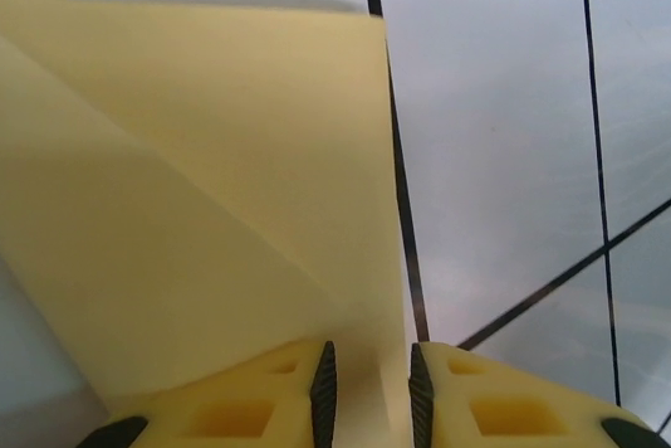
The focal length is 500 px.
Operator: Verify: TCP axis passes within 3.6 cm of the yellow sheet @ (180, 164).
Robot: No
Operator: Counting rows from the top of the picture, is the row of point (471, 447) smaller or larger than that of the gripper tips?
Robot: Larger
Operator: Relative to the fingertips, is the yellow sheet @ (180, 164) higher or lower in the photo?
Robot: Higher
